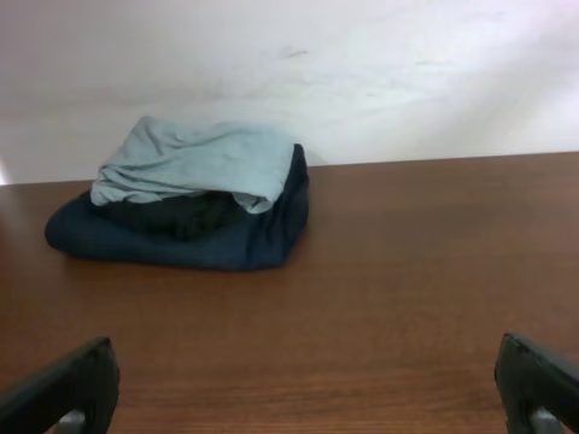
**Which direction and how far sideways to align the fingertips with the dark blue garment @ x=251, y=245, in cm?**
left by 5.8

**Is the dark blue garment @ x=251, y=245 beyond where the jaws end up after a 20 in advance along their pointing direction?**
no

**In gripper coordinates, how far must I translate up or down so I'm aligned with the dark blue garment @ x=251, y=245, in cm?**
down by 12.8

